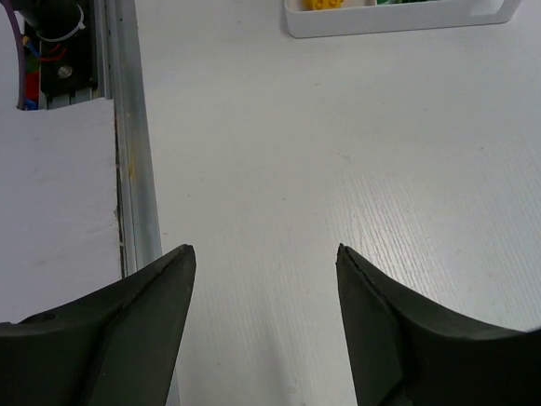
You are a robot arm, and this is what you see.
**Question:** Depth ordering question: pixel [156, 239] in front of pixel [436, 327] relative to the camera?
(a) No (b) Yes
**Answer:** a

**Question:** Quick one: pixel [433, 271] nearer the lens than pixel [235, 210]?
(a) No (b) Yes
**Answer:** b

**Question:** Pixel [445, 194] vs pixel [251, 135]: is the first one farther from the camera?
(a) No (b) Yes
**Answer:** a

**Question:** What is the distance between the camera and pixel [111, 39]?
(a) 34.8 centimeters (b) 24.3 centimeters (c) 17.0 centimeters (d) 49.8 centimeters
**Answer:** d

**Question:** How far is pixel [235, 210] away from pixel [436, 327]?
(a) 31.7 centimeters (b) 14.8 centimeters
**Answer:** a

